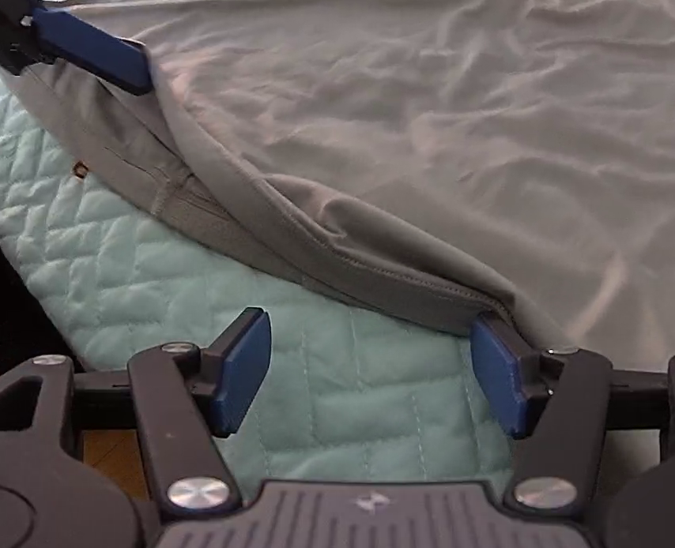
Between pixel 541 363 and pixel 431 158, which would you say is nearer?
pixel 541 363

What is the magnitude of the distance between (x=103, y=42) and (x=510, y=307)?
168mm

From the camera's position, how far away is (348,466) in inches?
6.06

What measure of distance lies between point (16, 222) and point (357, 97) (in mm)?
153

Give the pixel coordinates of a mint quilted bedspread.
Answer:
[73, 236]

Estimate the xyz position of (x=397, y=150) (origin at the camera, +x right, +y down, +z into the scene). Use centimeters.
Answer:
(2.2, -4.6, 21.4)

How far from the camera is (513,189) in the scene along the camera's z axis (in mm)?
200

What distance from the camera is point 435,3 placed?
0.934 feet

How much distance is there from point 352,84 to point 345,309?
0.108 meters

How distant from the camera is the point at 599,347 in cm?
16.1

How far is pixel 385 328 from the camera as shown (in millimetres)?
172

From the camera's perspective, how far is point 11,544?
0.050 meters

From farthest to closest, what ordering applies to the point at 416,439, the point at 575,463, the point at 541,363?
the point at 416,439
the point at 541,363
the point at 575,463

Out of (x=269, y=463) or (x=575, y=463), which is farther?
(x=269, y=463)

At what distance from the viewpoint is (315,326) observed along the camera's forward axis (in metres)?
0.176

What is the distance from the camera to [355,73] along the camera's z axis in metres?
0.243

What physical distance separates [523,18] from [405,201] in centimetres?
14.9

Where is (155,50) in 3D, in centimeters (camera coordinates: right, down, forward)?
(-8.9, -10.5, 25.9)
